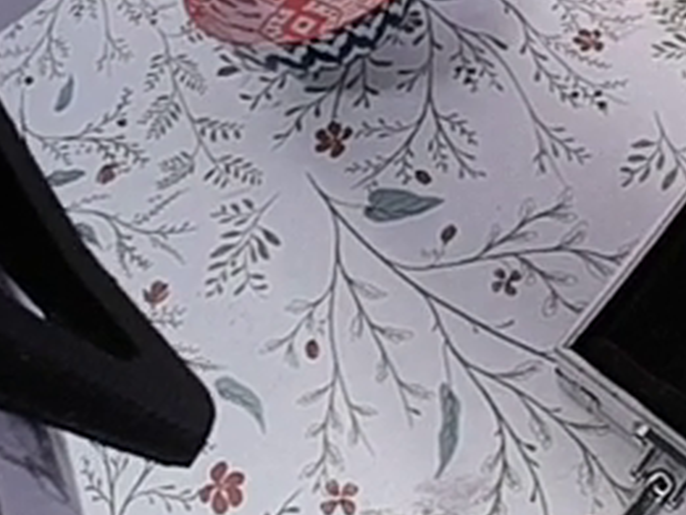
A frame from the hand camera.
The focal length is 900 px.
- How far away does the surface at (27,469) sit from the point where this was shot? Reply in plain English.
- From the lens, the surface at (27,469) is about 10.1 centimetres away.
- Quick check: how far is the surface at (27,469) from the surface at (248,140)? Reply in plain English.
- A straight line from the surface at (27,469) to the surface at (248,140) would be 32.7 centimetres long.
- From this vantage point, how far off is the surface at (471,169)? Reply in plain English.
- From the viewpoint of this photo, the surface at (471,169) is 37.4 centimetres away.
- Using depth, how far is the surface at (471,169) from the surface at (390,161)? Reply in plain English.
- The real-world distance between the surface at (471,169) and the surface at (390,161) is approximately 3.6 centimetres.
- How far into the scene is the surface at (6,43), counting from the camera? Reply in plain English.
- The camera sees the surface at (6,43) at a depth of 52.1 centimetres.
